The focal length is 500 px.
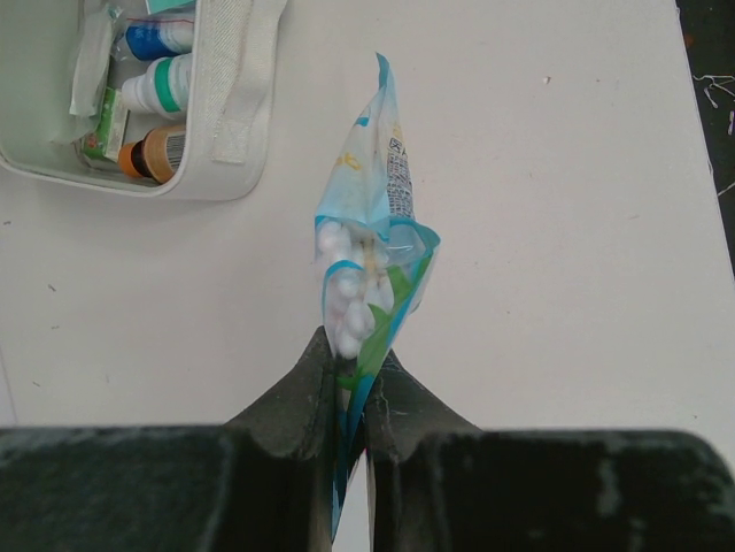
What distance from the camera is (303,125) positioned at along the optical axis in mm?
368

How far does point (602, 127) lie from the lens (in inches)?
11.33

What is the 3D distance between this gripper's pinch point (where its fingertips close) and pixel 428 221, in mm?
200

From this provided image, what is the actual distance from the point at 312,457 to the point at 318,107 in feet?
1.093

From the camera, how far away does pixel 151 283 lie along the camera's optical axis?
452 mm

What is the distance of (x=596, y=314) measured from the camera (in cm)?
29.9

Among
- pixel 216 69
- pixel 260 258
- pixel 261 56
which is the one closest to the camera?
pixel 216 69

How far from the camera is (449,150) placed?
32.5 centimetres

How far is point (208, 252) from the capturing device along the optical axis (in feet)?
1.375

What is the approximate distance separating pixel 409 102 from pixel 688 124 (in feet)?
0.533

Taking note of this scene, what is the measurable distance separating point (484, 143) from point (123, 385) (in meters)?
0.406

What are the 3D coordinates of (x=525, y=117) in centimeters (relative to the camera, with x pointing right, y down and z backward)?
(9.6, -9.6, -30.4)

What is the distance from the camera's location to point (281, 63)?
370 mm

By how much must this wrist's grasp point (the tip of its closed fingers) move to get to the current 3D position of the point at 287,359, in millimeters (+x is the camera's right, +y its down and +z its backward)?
(-59, 48, -247)

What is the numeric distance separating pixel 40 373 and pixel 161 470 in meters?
0.621

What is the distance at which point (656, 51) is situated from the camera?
273 millimetres

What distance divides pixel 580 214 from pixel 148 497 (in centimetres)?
30.5

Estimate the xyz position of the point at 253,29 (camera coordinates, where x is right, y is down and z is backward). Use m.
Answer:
(-0.076, -0.164, -0.328)

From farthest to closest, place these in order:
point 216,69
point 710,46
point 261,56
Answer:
point 261,56, point 216,69, point 710,46

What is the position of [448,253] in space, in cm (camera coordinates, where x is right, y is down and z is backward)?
(5.4, -1.5, -33.3)

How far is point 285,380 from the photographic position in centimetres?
10.1

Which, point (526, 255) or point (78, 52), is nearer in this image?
point (526, 255)

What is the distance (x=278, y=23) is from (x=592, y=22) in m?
0.199

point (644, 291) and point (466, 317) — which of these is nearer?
point (644, 291)

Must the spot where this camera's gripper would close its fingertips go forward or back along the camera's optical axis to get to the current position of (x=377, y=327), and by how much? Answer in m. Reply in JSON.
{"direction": "back", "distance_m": 0.040}

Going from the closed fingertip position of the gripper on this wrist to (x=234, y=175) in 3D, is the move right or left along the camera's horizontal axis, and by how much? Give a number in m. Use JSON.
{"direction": "left", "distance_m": 0.091}

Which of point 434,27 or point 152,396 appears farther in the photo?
point 152,396
